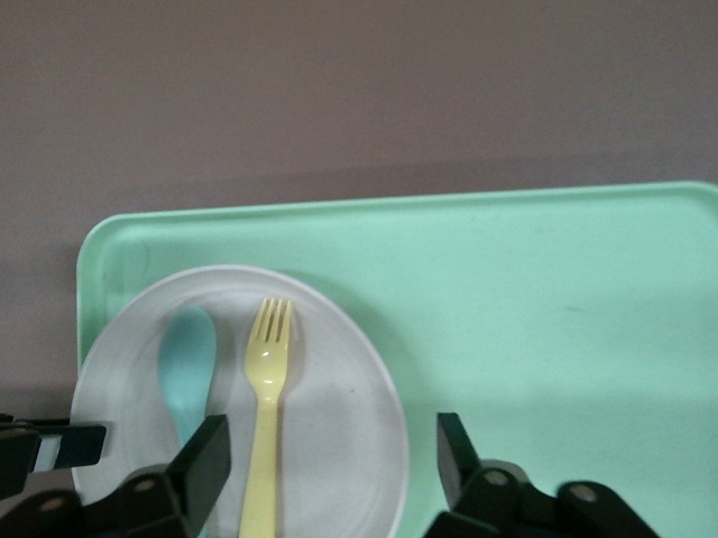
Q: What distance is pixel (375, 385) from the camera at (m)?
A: Approximately 0.235 m
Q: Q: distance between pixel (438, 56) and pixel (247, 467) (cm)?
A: Approximately 26.5 cm
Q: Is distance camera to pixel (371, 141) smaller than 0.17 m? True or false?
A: False
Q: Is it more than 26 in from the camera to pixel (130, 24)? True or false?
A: False
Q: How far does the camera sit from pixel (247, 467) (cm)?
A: Approximately 25.5 cm
